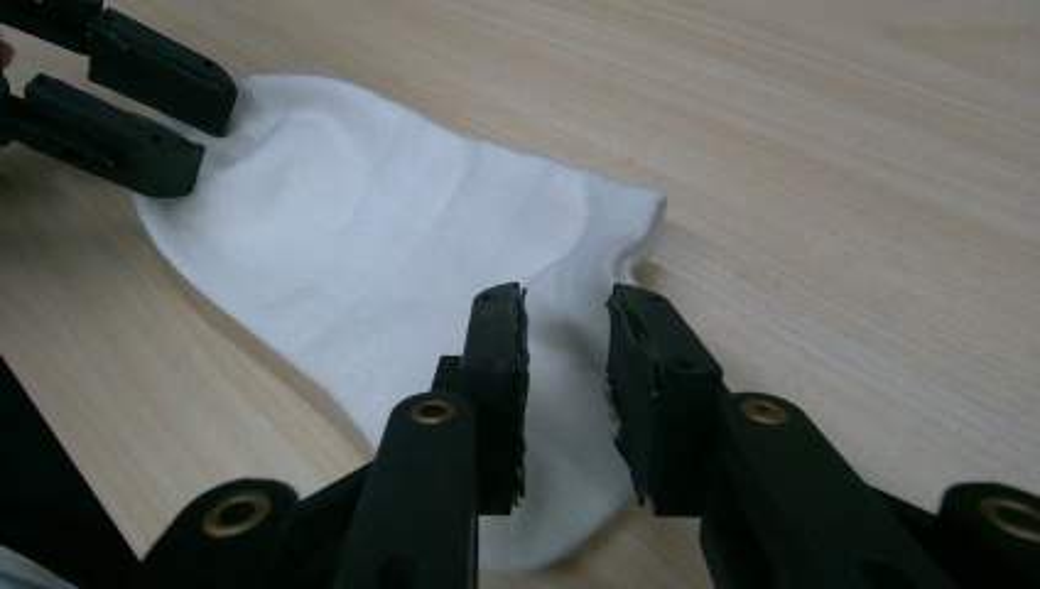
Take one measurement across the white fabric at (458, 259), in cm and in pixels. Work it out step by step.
Actual size ~ 7.8 cm
Edge pixels: (332, 391), (554, 161)
Size in the image = sqrt((554 - 332)**2 + (391 - 161)**2) = 320 px
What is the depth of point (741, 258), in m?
0.136
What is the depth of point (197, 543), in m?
0.053
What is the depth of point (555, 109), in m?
0.171
